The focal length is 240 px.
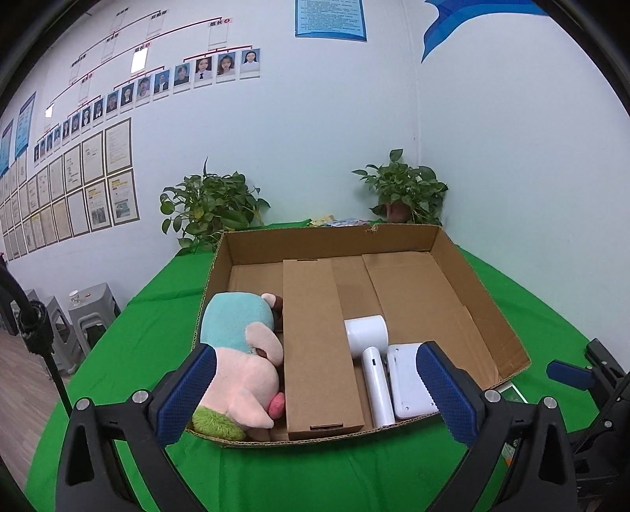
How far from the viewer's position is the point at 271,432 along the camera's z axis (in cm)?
24.2

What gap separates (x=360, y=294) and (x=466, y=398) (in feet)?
1.192

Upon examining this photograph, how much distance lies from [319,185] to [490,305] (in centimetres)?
103.8

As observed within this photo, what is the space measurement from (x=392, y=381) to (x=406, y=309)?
0.150 metres

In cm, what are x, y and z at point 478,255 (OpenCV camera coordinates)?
(64.2, -7.6, 79.9)

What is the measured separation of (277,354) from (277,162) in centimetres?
108.3

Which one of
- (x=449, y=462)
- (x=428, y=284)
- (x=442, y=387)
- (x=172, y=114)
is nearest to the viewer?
(x=442, y=387)

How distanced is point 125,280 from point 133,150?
83.3cm

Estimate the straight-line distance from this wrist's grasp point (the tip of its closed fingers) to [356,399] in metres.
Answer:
0.147

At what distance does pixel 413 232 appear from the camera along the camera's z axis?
48.2cm

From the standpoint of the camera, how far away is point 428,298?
41.8 cm

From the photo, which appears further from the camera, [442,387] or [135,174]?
[135,174]

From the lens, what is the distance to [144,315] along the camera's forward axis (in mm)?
489

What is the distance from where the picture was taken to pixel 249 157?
1081mm

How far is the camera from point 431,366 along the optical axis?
91 millimetres

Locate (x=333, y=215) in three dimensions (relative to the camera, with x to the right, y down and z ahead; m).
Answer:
(0.093, -0.319, 1.273)

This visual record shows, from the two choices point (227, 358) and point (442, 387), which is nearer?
point (442, 387)

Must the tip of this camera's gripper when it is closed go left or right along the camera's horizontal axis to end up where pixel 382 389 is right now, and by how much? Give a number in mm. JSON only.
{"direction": "right", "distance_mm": 83}

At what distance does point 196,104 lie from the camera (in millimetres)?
910

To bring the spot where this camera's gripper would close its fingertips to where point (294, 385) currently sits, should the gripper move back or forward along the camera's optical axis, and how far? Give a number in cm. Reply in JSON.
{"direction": "forward", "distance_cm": 11.0}

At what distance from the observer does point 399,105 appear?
1.009m

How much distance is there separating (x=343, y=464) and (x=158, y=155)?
4.785 ft

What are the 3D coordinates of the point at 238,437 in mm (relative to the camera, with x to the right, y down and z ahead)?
(-78, 165, 196)

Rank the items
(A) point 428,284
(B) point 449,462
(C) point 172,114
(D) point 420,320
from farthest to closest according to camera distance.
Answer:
(C) point 172,114
(A) point 428,284
(D) point 420,320
(B) point 449,462

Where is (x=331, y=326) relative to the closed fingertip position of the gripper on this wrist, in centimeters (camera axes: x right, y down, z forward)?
(2.0, 3.1, 17.3)

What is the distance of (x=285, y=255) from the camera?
1.551 ft

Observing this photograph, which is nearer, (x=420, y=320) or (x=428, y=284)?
(x=420, y=320)
